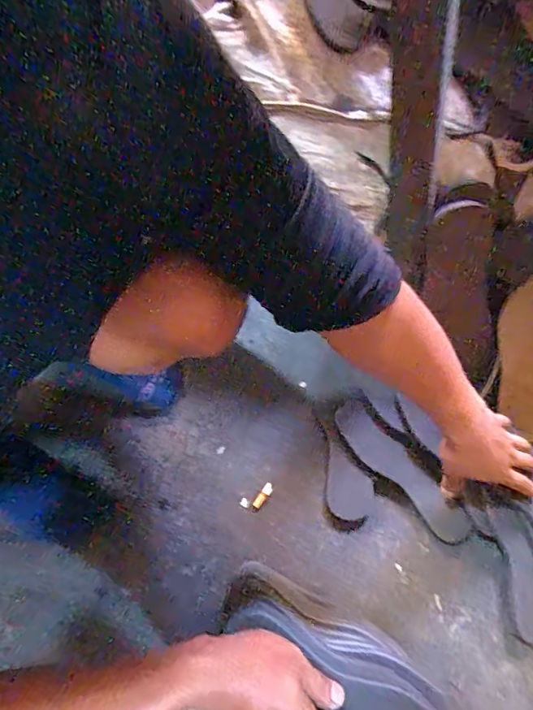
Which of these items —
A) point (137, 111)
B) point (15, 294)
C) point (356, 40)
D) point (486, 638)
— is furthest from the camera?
point (486, 638)

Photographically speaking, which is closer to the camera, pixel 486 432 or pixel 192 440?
pixel 486 432

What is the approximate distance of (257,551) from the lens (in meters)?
0.62

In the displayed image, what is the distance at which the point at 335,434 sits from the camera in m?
0.65

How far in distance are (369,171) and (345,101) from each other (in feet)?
0.26

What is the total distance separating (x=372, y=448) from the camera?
25.09 inches

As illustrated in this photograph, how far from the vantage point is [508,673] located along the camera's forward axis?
0.57 m

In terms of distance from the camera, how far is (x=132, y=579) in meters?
0.60

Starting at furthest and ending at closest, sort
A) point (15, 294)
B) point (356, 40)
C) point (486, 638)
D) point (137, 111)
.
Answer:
point (486, 638), point (356, 40), point (15, 294), point (137, 111)

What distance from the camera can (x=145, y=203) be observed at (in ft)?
1.08

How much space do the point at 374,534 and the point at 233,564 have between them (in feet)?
0.66

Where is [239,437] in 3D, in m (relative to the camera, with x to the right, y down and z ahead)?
(-0.041, 0.124, 0.674)

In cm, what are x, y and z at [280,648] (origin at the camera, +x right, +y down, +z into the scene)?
(1.2, 24.3, 37.2)

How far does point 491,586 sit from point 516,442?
0.674 feet

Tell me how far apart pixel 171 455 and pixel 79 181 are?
0.44 metres

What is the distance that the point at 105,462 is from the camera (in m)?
0.64

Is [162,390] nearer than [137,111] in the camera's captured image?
No

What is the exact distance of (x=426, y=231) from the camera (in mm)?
554

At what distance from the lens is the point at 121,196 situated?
1.072 ft

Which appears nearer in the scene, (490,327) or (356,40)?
(356,40)

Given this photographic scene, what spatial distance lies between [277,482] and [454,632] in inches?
11.61

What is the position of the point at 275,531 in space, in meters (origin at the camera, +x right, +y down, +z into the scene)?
(0.013, 0.249, 0.632)

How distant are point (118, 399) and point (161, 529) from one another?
0.641 feet
